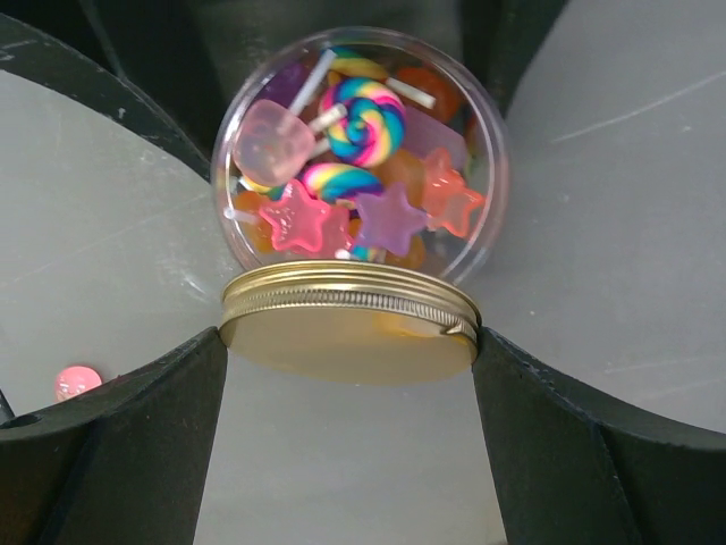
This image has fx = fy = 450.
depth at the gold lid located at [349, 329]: 4.8 inches
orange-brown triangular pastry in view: NO
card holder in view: NO
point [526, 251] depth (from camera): 7.8 inches
